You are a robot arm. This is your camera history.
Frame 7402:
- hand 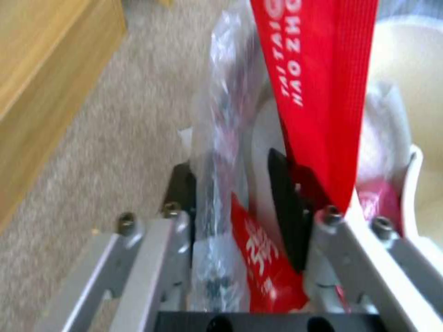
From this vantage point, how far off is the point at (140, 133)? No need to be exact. Approximately 0.36 m
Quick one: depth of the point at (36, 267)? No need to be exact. Approximately 0.28 m
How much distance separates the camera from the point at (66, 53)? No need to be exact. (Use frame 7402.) Approximately 0.30 m
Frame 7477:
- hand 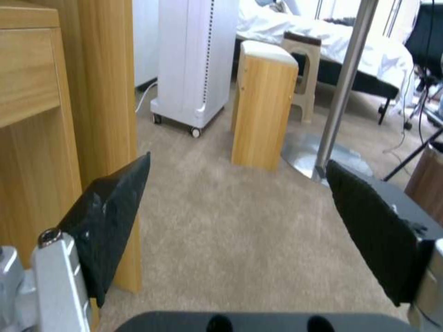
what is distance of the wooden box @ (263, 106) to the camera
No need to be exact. Approximately 0.97 m
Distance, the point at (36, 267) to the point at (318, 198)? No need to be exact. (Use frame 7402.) Approximately 0.35 m
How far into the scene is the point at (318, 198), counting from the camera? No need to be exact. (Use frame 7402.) Approximately 0.09 m
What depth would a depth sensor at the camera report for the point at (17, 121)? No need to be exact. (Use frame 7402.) Approximately 0.26 m
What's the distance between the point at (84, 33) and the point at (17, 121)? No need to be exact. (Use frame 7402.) Approximately 0.13 m
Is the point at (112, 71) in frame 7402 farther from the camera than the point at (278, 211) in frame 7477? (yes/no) No
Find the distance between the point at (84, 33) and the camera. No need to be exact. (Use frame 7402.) Approximately 0.32 m
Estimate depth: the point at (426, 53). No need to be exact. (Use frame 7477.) Approximately 2.19 m
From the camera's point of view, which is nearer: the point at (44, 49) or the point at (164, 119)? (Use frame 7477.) The point at (44, 49)
